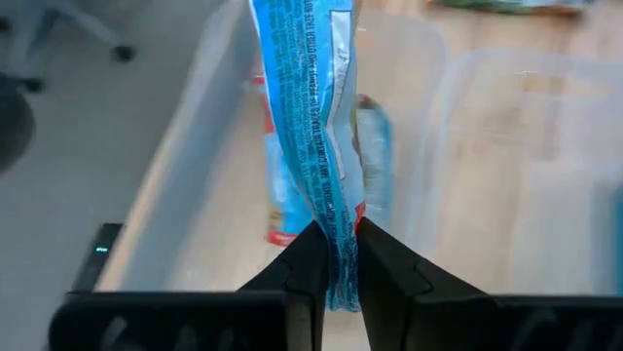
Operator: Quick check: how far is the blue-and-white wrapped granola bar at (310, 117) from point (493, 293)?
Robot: ~203 mm.
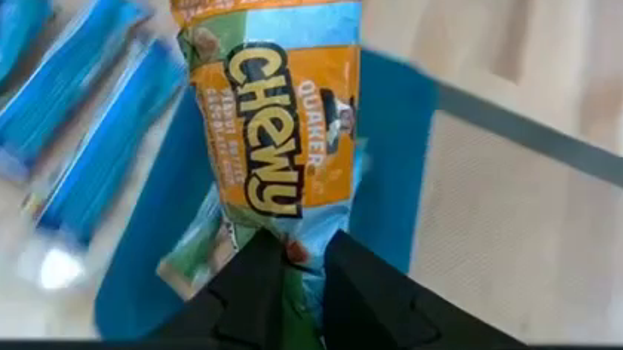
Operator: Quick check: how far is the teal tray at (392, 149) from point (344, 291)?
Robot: ~219 mm.
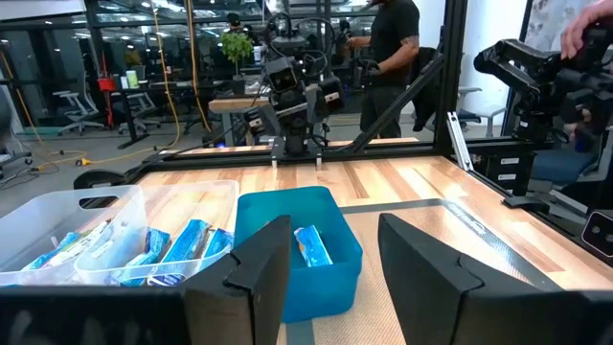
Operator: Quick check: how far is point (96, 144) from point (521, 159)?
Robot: ~4490 mm.
